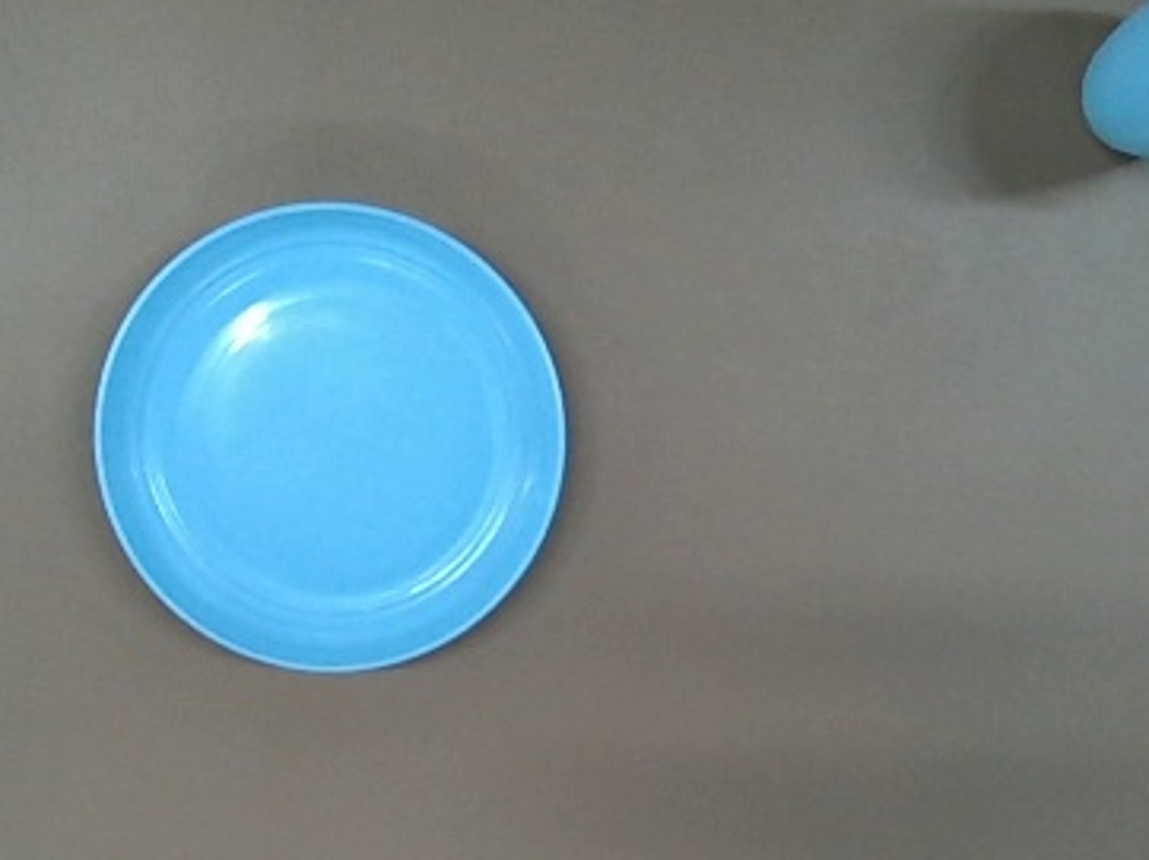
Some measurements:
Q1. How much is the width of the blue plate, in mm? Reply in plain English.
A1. Just about 202 mm.

